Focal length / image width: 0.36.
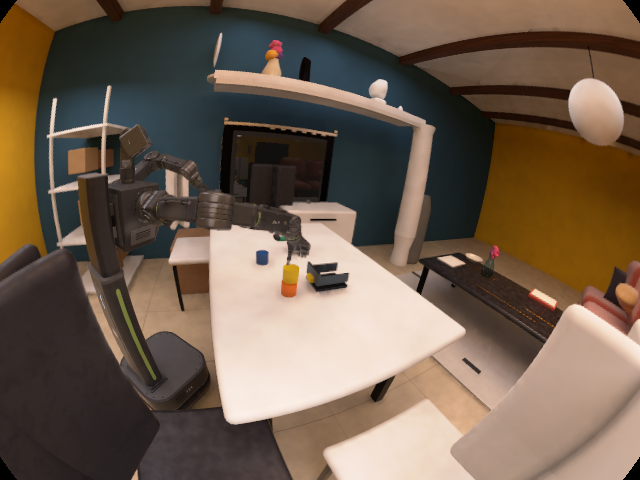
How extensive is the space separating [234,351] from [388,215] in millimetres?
3489

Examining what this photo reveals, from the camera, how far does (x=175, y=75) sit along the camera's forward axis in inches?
69.94

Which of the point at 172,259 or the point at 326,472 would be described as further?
the point at 172,259

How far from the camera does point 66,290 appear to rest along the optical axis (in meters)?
0.17

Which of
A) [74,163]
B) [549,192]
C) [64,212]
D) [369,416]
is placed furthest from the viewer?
[549,192]

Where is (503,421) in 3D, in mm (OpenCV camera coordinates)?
(356, 352, 250)

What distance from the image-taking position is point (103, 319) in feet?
4.24

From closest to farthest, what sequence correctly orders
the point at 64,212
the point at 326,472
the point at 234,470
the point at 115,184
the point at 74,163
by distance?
the point at 234,470
the point at 326,472
the point at 115,184
the point at 74,163
the point at 64,212

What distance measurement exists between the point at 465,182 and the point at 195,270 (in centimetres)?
529.6

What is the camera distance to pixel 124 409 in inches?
9.42

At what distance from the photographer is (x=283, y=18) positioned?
1945 millimetres

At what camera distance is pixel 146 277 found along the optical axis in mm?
2021

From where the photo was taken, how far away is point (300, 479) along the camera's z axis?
2.217 ft

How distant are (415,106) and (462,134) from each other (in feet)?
5.10

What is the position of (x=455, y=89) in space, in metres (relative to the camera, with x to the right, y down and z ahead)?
(2.563, -2.847, 3.238)

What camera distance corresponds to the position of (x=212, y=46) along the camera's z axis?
5.914ft

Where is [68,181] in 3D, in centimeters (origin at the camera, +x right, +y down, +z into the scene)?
(-302.9, -70.5, 155.1)

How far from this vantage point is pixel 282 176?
7.656ft

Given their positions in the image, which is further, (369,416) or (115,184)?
(369,416)

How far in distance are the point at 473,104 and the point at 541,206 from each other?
9.103ft

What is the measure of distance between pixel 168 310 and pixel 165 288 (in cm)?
37.6

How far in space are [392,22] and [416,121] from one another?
1345 millimetres

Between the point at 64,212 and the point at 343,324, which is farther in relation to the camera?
the point at 64,212
